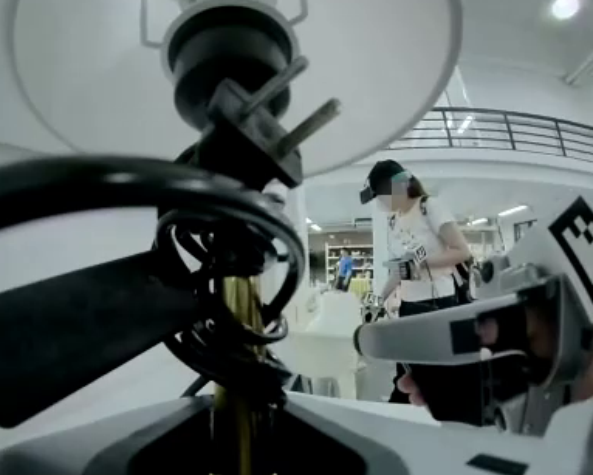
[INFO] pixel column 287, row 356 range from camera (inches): 35.9
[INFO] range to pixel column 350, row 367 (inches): 33.3
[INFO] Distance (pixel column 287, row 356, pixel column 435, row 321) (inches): 35.9
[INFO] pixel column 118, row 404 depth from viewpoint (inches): 9.1
